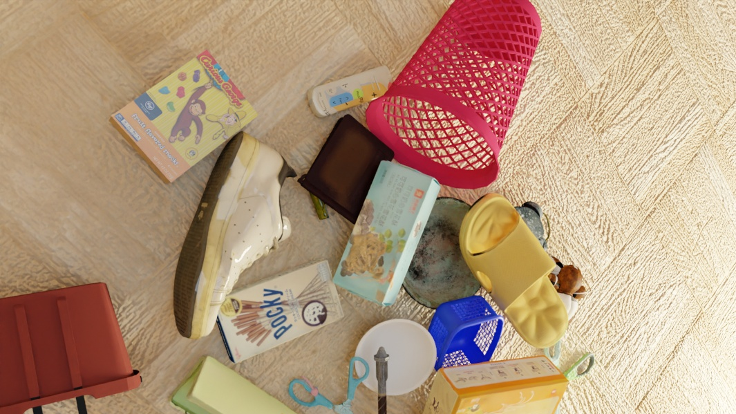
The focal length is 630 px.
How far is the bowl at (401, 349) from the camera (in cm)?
86.1
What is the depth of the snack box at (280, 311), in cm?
79.0
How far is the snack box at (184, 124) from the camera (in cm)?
71.4
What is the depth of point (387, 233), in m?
0.789
